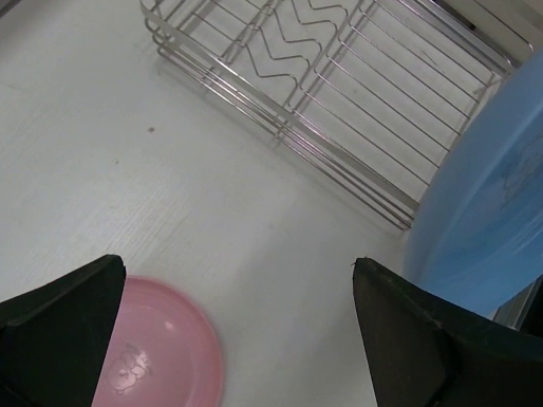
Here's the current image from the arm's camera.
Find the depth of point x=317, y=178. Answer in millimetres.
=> Around 517 millimetres.
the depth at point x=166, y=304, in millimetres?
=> Around 439 millimetres.
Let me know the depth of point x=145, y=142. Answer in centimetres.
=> Around 47.5 centimetres.
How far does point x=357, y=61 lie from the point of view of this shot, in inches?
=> Around 22.4 inches.
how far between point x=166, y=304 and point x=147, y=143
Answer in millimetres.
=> Around 185 millimetres.
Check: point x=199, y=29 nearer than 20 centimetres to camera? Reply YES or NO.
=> NO.
